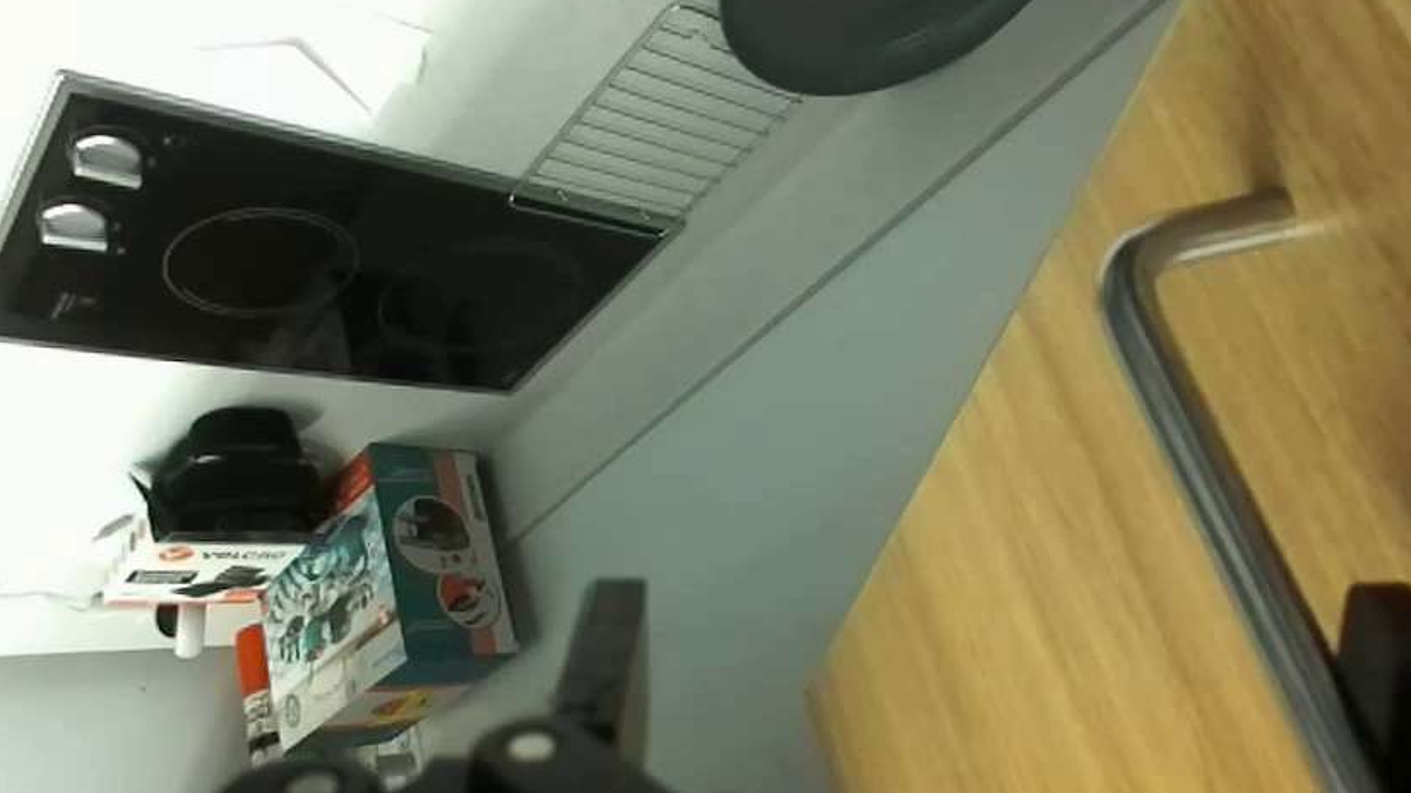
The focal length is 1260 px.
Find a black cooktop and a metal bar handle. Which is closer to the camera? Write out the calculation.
Black cooktop: at (221, 240), depth ≈ 96.6 cm
Metal bar handle: at (1293, 663), depth ≈ 15.3 cm
Compare the depths: 15.3 < 96.6
Answer: metal bar handle
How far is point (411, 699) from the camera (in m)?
1.31
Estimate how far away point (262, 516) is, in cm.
124.6
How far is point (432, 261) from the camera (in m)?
1.07
